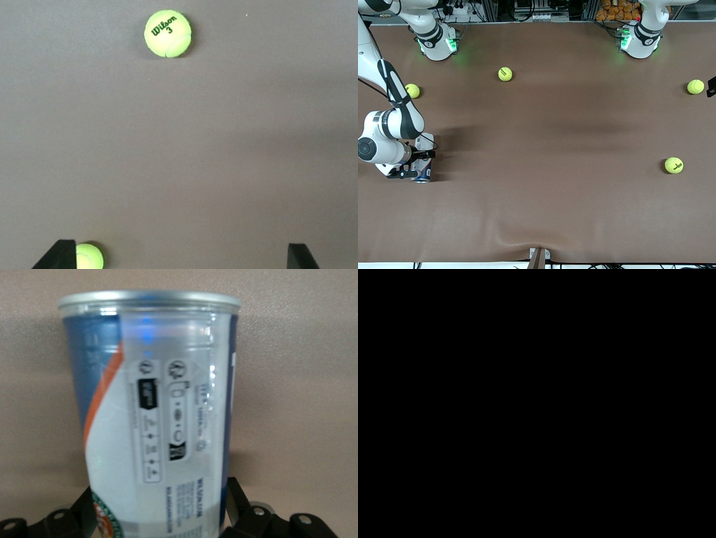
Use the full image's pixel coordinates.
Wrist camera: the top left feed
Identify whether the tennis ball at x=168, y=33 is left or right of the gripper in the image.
Confirmed: left.
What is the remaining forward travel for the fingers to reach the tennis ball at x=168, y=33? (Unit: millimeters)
352 mm in the pointing direction.
